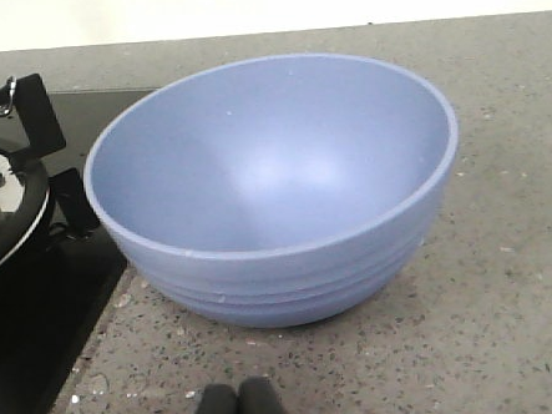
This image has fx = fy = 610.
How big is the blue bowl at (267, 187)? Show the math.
Actual size: about 13.0 cm
Edge pixels: (86, 190), (441, 190)
Size in the image = 441 - 86 = 355 px
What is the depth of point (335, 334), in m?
0.26
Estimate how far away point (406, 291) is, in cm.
27.0
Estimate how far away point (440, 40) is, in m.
0.45
